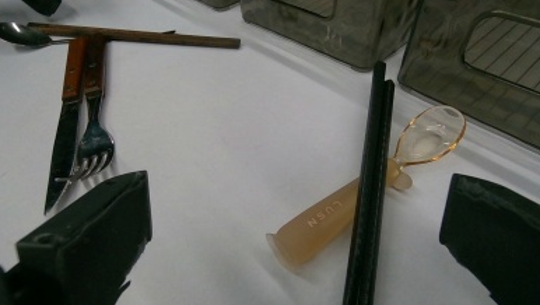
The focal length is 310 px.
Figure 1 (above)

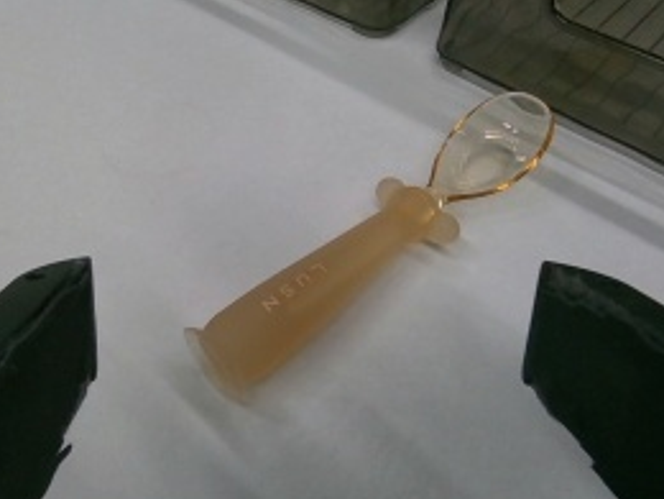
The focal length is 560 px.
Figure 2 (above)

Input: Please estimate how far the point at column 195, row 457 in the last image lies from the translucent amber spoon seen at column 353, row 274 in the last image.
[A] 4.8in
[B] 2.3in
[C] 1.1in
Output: B
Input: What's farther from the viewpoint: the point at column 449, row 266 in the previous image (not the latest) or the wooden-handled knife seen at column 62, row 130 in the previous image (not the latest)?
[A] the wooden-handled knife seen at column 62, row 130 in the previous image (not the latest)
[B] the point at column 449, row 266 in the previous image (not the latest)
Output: A
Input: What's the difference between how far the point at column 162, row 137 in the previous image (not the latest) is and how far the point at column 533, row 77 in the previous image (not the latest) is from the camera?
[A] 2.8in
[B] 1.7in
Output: B
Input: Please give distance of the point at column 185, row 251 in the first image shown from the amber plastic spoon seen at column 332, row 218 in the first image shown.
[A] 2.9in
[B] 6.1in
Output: A
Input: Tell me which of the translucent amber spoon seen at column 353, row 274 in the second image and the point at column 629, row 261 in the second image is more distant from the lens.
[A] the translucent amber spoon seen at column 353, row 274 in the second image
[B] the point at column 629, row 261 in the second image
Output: B
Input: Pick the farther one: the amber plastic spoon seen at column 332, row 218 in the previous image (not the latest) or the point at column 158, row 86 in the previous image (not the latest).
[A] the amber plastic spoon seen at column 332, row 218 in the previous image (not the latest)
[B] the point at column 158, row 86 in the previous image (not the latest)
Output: B
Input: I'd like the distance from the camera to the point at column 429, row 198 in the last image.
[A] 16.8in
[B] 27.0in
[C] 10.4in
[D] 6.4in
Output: D
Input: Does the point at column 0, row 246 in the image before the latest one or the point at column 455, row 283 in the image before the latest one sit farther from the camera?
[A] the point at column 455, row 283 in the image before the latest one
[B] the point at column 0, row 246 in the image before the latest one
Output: B
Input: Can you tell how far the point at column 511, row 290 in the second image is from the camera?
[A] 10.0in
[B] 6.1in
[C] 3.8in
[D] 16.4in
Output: B
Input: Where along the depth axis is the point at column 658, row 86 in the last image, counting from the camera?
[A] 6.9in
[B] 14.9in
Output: A
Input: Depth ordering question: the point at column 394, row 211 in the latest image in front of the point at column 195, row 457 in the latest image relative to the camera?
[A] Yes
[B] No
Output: B
